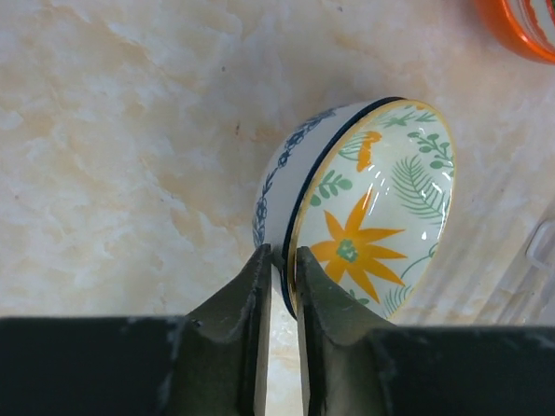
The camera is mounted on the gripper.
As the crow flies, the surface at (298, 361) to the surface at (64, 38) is 25 cm.
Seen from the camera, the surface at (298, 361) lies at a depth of 26 cm.
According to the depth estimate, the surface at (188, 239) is 23 cm from the camera.
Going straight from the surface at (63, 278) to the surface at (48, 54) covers 13 cm.
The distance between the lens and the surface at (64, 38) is 19 cm.
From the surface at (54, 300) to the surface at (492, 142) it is 30 cm.
